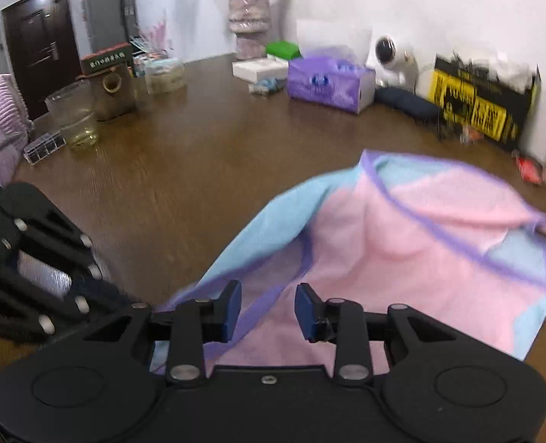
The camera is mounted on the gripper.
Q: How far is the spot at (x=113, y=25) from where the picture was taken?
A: Roughly 85.1 inches.
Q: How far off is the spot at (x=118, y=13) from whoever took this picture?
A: Roughly 83.1 inches.
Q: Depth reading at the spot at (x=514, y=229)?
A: Roughly 9.0 inches.
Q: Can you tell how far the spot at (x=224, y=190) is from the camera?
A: Roughly 11.7 inches.
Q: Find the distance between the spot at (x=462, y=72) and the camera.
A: Roughly 14.0 inches.
